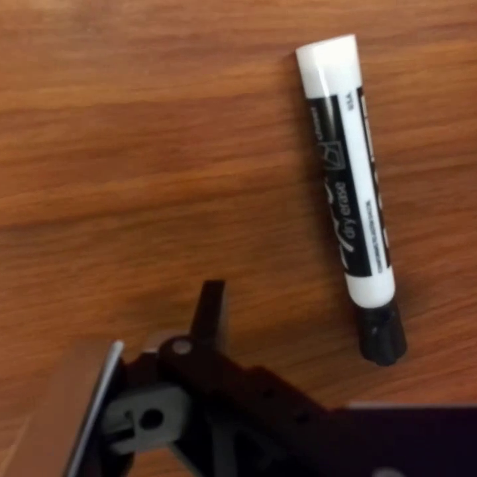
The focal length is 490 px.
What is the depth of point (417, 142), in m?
0.168
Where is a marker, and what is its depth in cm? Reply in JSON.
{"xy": [327, 58], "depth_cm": 13.5}
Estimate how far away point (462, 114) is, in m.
0.167
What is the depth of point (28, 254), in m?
0.155
